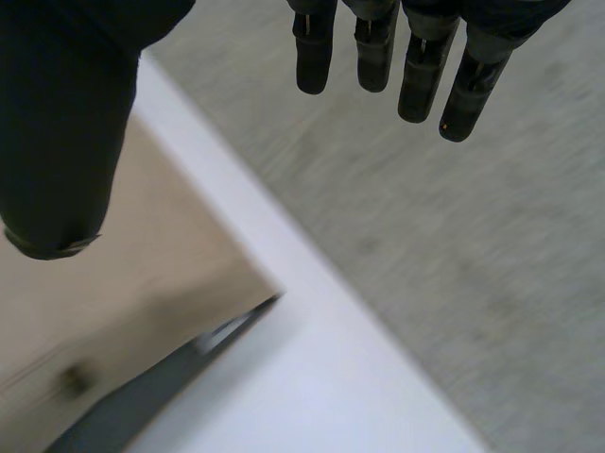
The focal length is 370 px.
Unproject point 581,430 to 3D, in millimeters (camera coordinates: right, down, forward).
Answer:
(371, 273, 486)

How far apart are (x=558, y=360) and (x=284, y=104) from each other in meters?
0.540

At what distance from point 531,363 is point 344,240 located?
1.012 feet

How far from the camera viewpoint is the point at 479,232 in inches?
20.07

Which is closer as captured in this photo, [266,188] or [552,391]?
[552,391]

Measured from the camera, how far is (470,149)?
0.503 m

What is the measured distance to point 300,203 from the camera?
620 mm

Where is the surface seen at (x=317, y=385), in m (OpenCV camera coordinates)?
(0.018, 0.167, 0.382)

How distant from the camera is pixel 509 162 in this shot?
48.5cm

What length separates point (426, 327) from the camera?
555 millimetres

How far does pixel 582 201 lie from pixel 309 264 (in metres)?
0.364

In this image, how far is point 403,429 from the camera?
1.410 feet

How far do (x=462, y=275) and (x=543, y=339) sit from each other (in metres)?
0.129

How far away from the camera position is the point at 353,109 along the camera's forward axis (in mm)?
564

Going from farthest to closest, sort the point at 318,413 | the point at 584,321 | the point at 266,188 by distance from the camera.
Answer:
the point at 266,188 → the point at 584,321 → the point at 318,413

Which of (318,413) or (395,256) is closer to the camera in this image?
(318,413)

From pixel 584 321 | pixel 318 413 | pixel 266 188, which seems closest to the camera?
pixel 318 413

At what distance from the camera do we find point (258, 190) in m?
0.629

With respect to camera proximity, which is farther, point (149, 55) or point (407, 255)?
point (149, 55)

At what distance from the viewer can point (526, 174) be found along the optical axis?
47.8 centimetres

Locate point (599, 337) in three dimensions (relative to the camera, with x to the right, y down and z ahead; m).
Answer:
(0.379, 0.144, 0.465)

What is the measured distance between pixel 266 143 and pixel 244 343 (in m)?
0.376

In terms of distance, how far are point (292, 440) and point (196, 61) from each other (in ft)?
2.059
